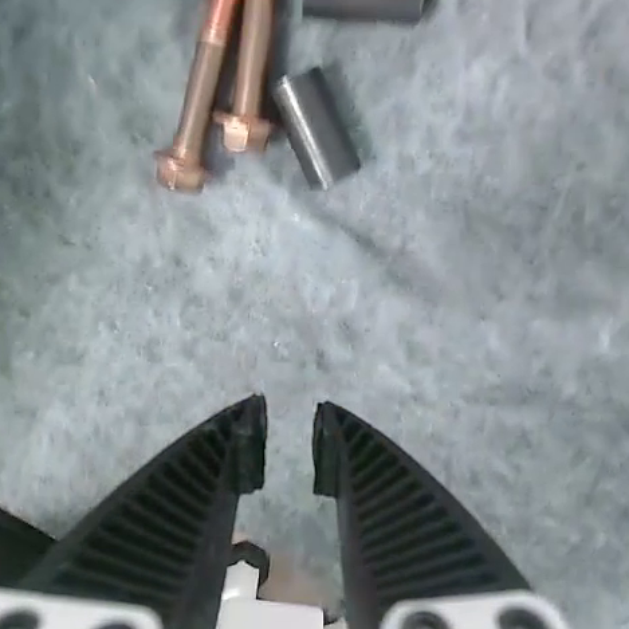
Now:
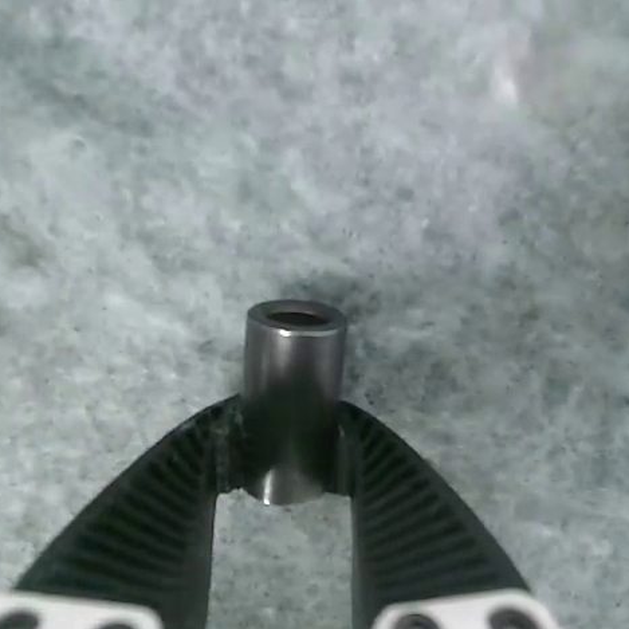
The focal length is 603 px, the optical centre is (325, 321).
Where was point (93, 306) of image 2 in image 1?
[381, 378]
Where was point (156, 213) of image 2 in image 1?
[430, 343]
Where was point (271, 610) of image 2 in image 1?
hidden
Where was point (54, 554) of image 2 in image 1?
on the gripper
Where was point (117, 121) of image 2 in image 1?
[428, 298]
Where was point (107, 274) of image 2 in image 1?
[395, 365]
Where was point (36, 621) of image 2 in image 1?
on the gripper
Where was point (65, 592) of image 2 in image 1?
on the gripper
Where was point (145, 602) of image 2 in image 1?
on the gripper
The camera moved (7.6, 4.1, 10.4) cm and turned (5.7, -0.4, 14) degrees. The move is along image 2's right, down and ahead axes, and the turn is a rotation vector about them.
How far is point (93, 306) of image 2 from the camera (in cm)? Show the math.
Same point in image 1: (381, 378)
Lens distortion: small
With the camera's turn undone = (381, 378) rotated by (-5.7, 0.4, -14) degrees = (406, 423)
Disparity in x = 406 - 93 = 313 px
Pixels from centre = 406 - 325 = 81 px
Depth = (focal length * move right - pixels from centre * move ahead) / disparity = (603 * 7.6 - 81 * 10.4) / 313 = (4582.8 - 842.4) / 313 = 3740.4 / 313 = 12.0 cm
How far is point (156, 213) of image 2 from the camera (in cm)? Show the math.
Same point in image 1: (430, 343)
Lens distortion: small
With the camera's turn undone = (430, 343) rotated by (-5.7, 0.4, -14) degrees = (445, 376)
Disparity in x = 445 - 156 = 289 px
Pixels from centre = 445 - 325 = 120 px
Depth = (focal length * move right - pixels from centre * move ahead) / disparity = (603 * 7.6 - 120 * 10.4) / 289 = (4582.8 - 1248) / 289 = 3334.8 / 289 = 11.5 cm
